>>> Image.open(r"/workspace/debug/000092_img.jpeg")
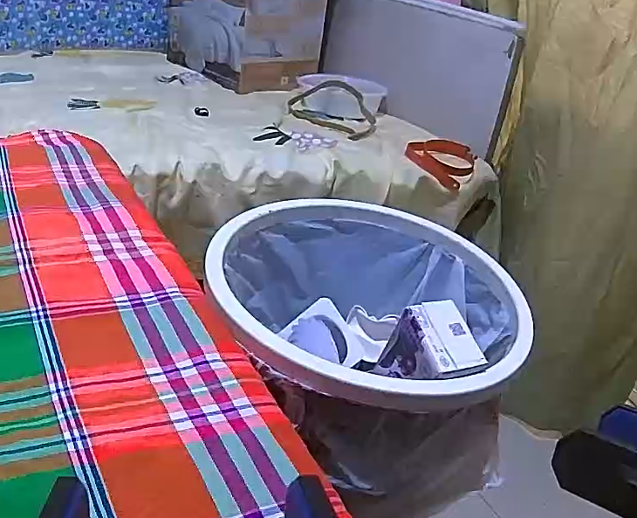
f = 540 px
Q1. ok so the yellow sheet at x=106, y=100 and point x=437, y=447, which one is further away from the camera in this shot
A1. the yellow sheet at x=106, y=100

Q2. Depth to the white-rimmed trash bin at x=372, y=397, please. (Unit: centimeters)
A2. about 28.3 cm

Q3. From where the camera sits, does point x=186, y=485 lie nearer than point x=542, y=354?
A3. yes

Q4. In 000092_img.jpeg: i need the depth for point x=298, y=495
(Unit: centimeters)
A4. about 10.6 cm

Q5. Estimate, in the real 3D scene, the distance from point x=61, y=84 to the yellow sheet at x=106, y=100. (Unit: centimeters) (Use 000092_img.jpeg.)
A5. about 19.1 cm

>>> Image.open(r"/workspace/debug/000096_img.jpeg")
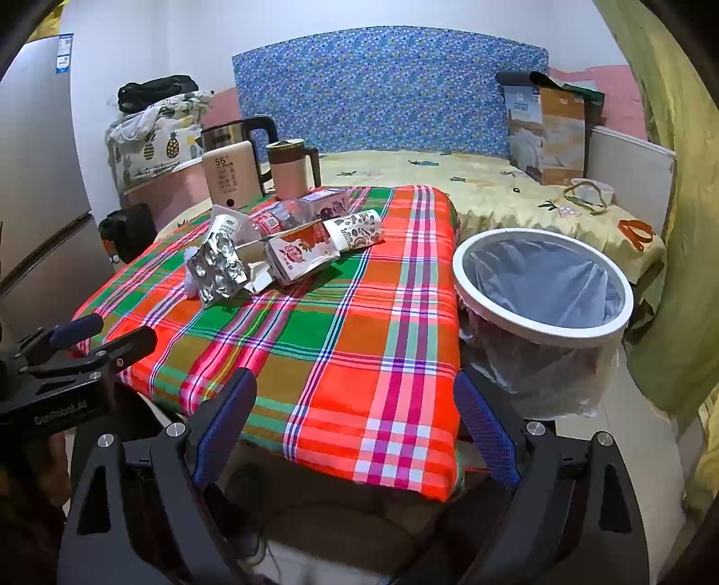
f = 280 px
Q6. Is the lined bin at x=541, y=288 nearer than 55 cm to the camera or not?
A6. yes

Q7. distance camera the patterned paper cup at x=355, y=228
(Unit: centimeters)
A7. about 34.7 cm

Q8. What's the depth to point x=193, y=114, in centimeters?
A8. about 98.3 cm

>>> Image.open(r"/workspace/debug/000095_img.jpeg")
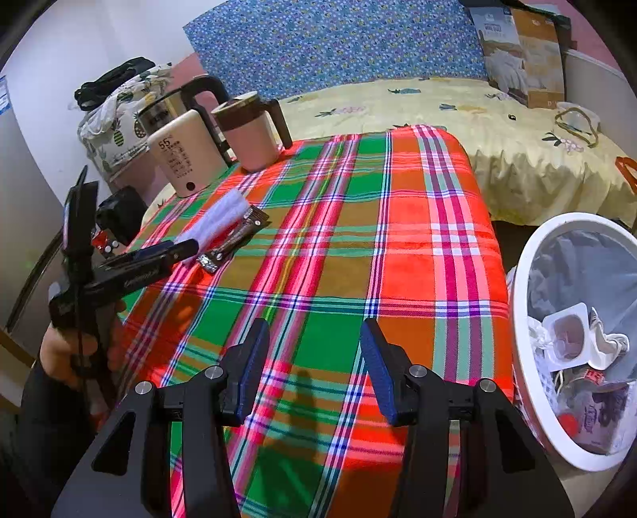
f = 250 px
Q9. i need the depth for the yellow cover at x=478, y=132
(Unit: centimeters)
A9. about 45.0 cm

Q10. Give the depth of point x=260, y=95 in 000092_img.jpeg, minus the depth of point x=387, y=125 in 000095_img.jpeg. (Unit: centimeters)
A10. 76.0 cm

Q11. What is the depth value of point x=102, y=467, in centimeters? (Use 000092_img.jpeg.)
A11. about 19.8 cm

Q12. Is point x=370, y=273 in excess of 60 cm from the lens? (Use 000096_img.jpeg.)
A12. no

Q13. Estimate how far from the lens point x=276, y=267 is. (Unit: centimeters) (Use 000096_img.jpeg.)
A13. about 28.2 cm

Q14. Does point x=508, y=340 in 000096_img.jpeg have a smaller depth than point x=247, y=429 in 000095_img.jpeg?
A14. no

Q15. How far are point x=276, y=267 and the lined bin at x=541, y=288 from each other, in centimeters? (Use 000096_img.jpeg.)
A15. about 38.1 cm

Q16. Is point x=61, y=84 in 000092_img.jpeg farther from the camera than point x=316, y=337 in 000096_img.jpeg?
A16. yes

